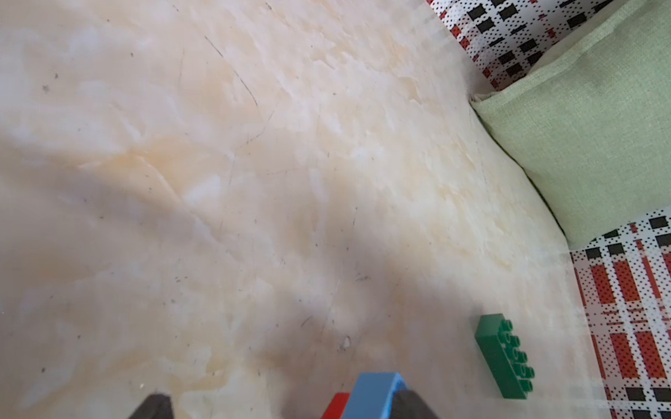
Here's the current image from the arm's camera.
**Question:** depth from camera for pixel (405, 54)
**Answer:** 43.5 cm, roughly.

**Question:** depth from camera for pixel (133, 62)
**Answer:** 16.9 cm, roughly.

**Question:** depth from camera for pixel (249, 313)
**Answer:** 18.6 cm, roughly.

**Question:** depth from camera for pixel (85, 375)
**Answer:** 12.5 cm, roughly.

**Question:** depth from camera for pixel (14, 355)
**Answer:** 11.0 cm, roughly.

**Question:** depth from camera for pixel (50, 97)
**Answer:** 13.6 cm, roughly.

